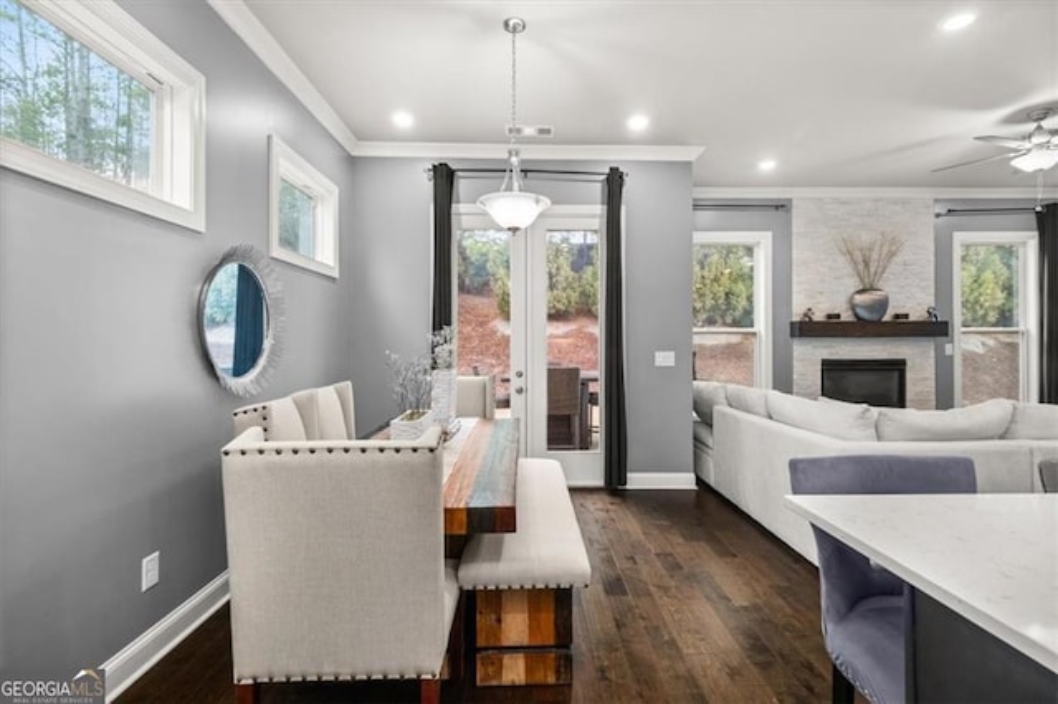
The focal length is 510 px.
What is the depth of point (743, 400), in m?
3.734
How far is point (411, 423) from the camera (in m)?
2.291
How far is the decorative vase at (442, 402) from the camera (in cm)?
274.0
